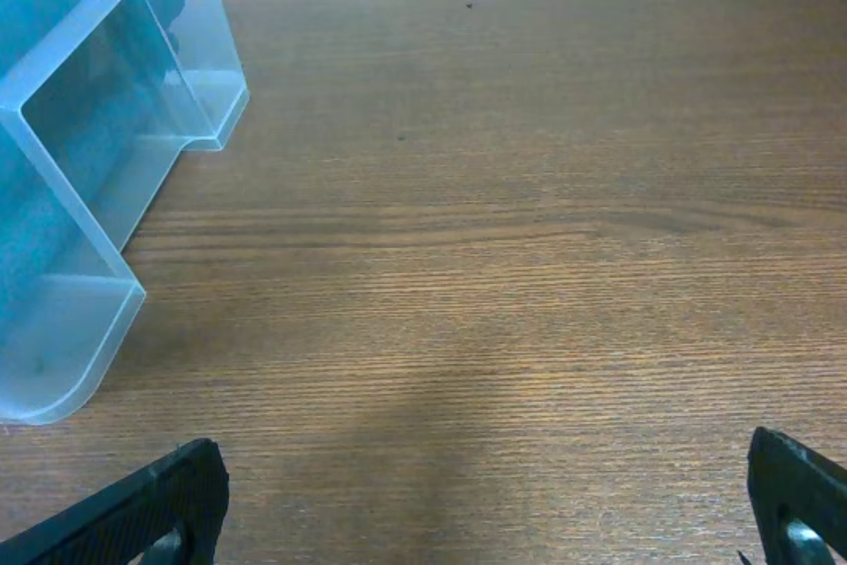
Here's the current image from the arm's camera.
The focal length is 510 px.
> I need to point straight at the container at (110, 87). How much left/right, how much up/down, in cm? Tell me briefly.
I'd say 17.8 cm to the left and 5.5 cm up.
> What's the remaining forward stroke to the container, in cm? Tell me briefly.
The container: 19.5 cm.
